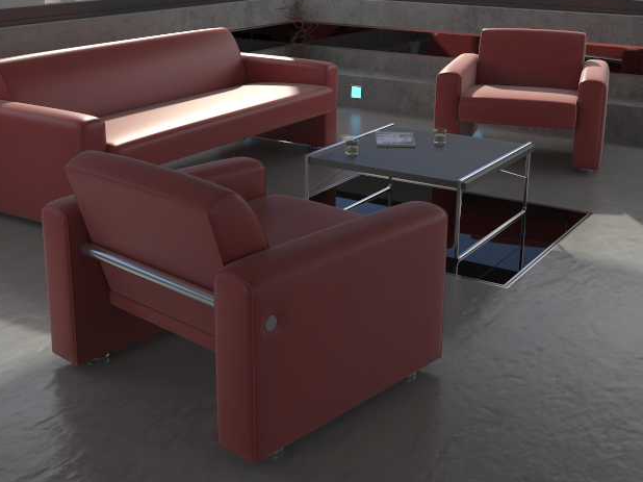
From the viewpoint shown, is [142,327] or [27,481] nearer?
[27,481]

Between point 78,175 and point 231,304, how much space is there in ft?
2.77

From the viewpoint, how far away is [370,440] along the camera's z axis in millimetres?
3171

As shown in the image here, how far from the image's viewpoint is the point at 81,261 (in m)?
3.48

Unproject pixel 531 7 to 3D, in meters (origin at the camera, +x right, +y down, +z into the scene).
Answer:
(1.83, -2.03, 7.94)

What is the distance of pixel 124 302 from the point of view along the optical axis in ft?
11.6

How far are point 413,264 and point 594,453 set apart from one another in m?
0.87

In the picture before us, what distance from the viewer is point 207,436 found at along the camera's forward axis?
319 centimetres

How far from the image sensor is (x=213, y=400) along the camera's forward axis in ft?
11.2

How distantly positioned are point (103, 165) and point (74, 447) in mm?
952

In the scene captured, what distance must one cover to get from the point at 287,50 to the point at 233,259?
649 centimetres

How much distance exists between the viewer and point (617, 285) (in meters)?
4.50

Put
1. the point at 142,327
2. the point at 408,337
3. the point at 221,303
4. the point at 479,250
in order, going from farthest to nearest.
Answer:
the point at 479,250, the point at 142,327, the point at 408,337, the point at 221,303

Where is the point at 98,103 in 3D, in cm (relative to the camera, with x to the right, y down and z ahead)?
(-143, -88, 587)

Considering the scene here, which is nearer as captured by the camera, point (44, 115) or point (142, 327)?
point (142, 327)

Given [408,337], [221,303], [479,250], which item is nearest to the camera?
[221,303]

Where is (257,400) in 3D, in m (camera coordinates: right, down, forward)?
(-0.20, 0.49, 2.89)

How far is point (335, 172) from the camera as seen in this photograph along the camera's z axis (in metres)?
6.43

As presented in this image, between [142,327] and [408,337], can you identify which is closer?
[408,337]

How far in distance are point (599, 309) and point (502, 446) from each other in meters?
1.32

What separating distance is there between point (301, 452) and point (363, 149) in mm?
2541

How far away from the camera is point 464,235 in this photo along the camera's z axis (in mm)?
5180

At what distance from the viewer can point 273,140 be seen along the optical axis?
24.1 ft
